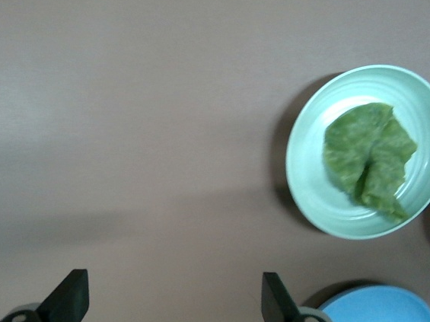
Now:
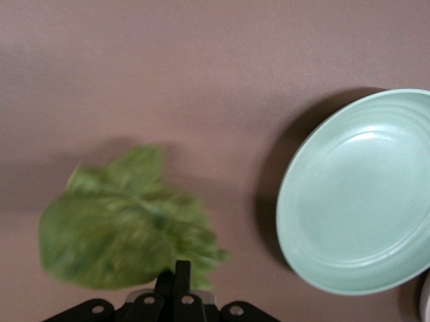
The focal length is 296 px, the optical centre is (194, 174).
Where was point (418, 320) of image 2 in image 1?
out of view
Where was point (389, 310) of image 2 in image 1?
[414, 247]
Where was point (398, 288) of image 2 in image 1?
[415, 225]
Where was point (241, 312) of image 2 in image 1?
on the gripper
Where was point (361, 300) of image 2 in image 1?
[387, 242]
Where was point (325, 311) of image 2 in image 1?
[359, 258]
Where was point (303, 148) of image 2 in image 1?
[297, 128]
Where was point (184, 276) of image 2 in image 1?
on the gripper
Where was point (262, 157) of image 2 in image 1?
[270, 144]
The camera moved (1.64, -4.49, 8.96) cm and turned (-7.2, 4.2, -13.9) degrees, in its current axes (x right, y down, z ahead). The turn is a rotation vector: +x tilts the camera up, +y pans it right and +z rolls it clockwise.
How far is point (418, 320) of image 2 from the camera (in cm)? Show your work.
Same point in image 1: out of view, so can't triangulate
Depth ≈ 34.6 cm
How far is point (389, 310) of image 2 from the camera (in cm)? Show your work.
Same point in image 1: (414, 247)
Lens distortion: small
Without the rotation = (414, 247) rotated by (7.2, -4.2, 13.9) degrees = (359, 250)
Disparity in y = 250 - 310 = -60 px
Pixels from centre = 250 - 174 = 76 px
Depth = (focal length * move down - pixels from centre * move ahead) / disparity = (296 * (-4.49) - 76 * 8.96) / (-60) = (-1329.04 - 680.96) / (-60) = -2010 / (-60) = 33.5 cm
